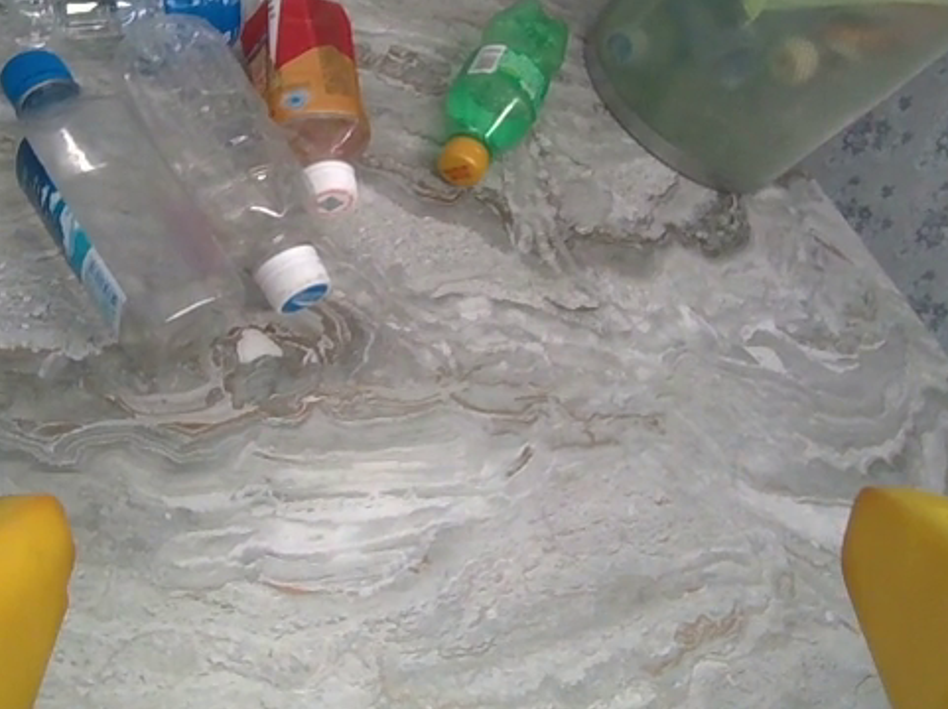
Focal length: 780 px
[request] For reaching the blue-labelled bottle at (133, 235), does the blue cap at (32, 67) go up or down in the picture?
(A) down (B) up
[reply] (A) down
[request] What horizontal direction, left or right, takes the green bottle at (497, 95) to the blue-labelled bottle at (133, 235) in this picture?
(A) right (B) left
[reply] (B) left
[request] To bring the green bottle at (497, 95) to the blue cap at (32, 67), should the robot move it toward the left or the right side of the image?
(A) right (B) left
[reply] (B) left
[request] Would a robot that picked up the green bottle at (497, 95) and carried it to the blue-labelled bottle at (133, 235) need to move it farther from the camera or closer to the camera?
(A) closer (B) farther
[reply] (A) closer
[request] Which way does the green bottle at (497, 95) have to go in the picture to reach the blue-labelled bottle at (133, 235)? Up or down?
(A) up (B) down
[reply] (B) down
